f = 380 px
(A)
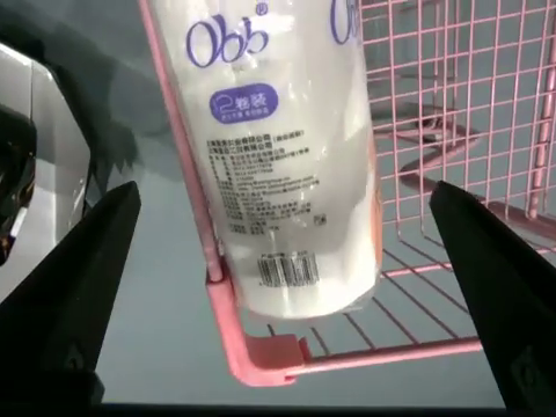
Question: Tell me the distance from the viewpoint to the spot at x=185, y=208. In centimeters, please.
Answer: About 93.2 cm.

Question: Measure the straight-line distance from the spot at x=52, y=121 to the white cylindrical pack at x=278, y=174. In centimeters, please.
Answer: About 58.5 cm.

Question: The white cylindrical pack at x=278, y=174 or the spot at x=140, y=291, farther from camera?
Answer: The spot at x=140, y=291.

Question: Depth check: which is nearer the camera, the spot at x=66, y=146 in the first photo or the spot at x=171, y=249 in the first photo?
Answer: The spot at x=66, y=146 in the first photo.

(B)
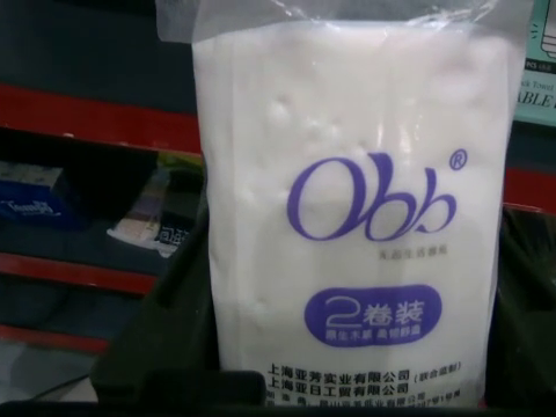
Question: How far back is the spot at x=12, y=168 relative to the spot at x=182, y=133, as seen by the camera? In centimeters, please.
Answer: About 30.6 cm.

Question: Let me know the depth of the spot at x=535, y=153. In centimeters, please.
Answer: About 34.6 cm.

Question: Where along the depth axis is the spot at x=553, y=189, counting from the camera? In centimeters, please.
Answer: About 33.6 cm.

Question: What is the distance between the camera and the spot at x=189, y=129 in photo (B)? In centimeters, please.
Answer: About 35.8 cm.

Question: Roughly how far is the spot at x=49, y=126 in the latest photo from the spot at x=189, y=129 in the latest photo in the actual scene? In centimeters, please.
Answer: About 13.1 cm.

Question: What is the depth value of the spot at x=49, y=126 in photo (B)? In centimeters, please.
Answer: About 37.2 cm.

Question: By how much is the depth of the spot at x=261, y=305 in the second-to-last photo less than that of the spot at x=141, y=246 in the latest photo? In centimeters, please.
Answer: 56.2 cm.

